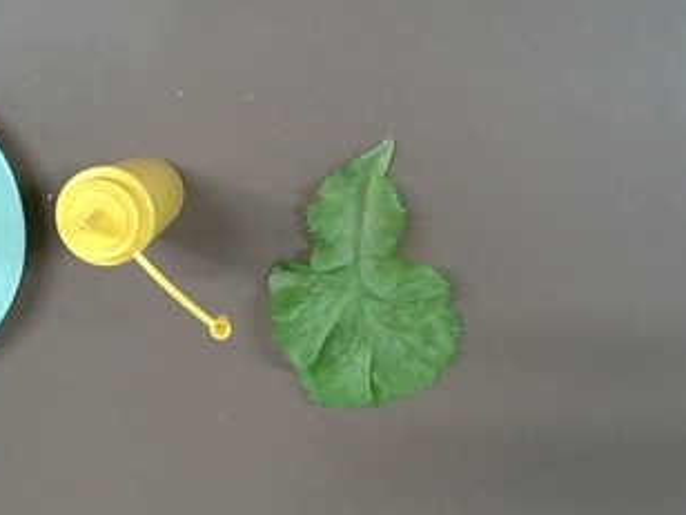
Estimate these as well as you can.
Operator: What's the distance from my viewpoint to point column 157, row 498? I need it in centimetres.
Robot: I'd estimate 57.5 centimetres.
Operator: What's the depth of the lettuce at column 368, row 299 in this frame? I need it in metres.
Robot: That's 0.550 metres.
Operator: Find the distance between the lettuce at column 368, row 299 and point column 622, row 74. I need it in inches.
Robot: ~8.2 inches
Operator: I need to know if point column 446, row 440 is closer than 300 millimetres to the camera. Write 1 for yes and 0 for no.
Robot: 0
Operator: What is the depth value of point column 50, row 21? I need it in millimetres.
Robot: About 517 millimetres from the camera.
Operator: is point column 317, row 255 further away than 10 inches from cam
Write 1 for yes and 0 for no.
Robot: 1
